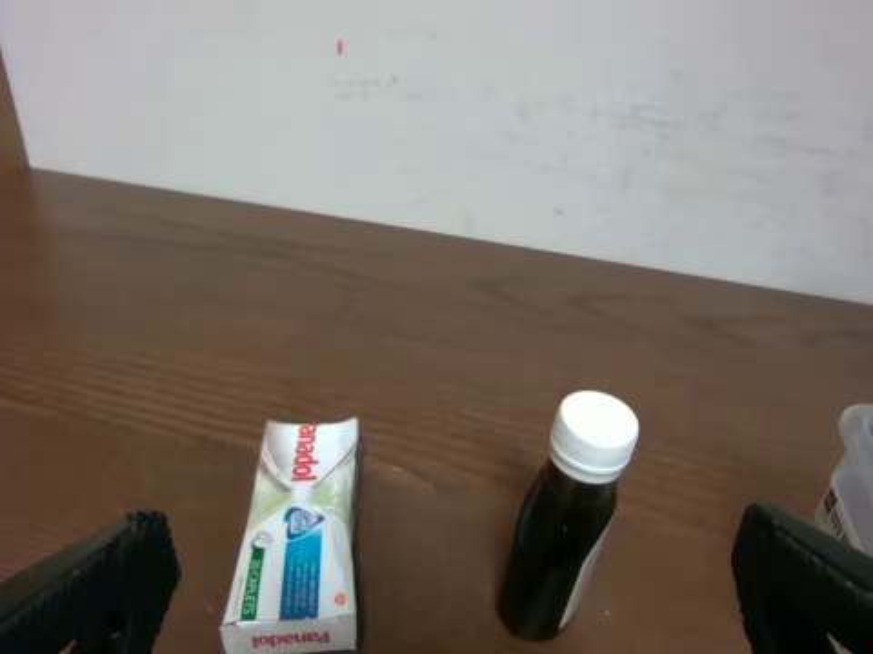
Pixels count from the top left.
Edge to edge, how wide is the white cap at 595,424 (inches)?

About 1.1 in.

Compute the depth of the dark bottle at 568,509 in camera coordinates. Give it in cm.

Roughly 22.0 cm from the viewpoint.

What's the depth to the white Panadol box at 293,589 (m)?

The white Panadol box at 293,589 sits about 0.233 m away.

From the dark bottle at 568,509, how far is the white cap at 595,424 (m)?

Estimated: 0.035 m.

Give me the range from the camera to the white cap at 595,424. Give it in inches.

Roughly 8.4 in.

